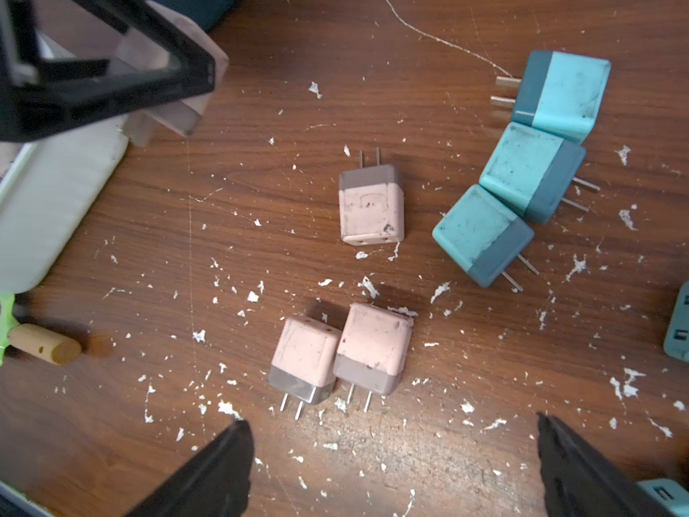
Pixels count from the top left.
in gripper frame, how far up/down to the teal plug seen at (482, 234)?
Up by 2.7 centimeters.

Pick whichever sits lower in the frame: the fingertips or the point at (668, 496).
The point at (668, 496).

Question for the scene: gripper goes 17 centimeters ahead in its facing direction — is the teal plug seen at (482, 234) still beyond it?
No.

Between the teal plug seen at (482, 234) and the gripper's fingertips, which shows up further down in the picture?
The gripper's fingertips.

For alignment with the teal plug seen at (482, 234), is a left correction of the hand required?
No.

